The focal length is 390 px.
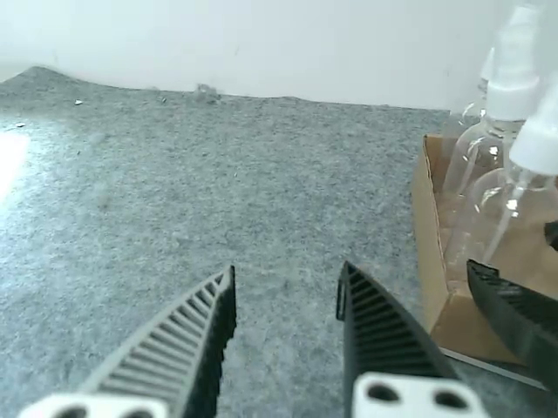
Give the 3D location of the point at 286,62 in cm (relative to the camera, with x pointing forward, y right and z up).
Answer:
(55.6, 1.2, 21.3)

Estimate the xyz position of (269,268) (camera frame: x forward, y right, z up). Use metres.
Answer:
(0.315, -0.006, -0.045)

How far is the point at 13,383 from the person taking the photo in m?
0.247

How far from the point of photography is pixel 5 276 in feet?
1.064

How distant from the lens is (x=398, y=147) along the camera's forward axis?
1.490 feet

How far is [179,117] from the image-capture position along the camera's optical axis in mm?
514

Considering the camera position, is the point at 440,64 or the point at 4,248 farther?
the point at 440,64

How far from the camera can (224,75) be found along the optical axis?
0.588m

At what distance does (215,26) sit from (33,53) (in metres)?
0.325

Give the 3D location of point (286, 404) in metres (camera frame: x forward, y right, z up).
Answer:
(0.230, 0.005, -0.112)

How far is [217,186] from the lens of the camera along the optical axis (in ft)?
1.320

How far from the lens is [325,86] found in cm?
56.4

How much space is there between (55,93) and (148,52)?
0.146 meters

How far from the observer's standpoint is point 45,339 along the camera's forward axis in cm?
27.8

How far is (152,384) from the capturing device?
8.1 centimetres

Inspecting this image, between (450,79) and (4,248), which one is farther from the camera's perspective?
(450,79)

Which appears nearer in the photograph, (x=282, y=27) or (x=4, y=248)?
(x=4, y=248)

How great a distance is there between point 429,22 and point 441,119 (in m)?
0.117

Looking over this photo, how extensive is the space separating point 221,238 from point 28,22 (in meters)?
0.524

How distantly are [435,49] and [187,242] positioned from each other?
39.1 centimetres

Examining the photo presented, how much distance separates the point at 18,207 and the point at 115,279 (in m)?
0.155
